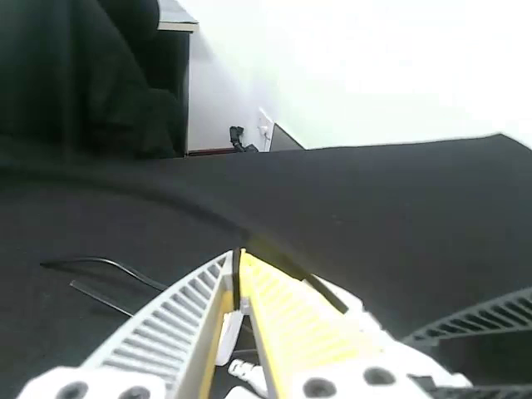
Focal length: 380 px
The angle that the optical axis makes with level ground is 33°.
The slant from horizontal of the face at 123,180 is 1°.
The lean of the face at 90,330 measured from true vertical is 90°.
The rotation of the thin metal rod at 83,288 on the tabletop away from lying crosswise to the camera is 24°.
